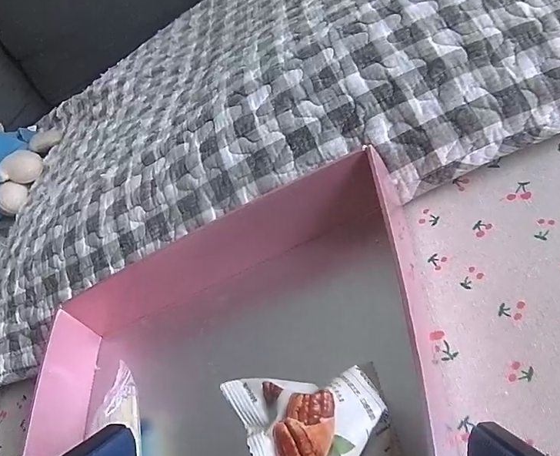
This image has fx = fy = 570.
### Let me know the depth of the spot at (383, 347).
From the lens, the spot at (383, 347) is about 273 millimetres away.

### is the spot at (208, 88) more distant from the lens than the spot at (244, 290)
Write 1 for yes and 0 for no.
1

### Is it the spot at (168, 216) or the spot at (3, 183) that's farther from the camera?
For the spot at (168, 216) versus the spot at (3, 183), the deeper object is the spot at (3, 183).

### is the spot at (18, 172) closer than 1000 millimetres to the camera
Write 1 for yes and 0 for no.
1

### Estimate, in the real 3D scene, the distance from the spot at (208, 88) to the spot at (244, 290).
The real-world distance between the spot at (208, 88) and the spot at (244, 290) is approximately 188 millimetres.

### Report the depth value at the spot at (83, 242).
Relative to the camera, the spot at (83, 242) sits at a depth of 444 millimetres.

